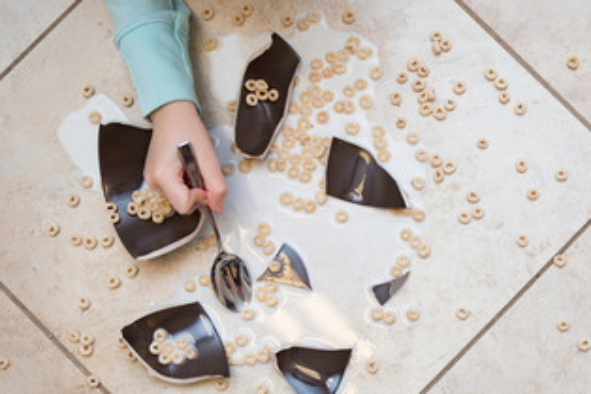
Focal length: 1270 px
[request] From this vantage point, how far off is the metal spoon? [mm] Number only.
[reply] 1053
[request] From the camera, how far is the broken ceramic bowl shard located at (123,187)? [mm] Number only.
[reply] 1057
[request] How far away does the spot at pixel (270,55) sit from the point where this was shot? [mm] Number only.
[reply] 1074
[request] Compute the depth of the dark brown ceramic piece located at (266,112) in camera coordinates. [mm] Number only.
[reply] 1068
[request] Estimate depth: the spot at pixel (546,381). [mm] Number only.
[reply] 1047
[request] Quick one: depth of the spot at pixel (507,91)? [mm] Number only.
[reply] 1085
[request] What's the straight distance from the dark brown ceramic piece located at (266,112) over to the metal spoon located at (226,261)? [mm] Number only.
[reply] 129
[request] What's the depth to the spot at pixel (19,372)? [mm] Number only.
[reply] 1061
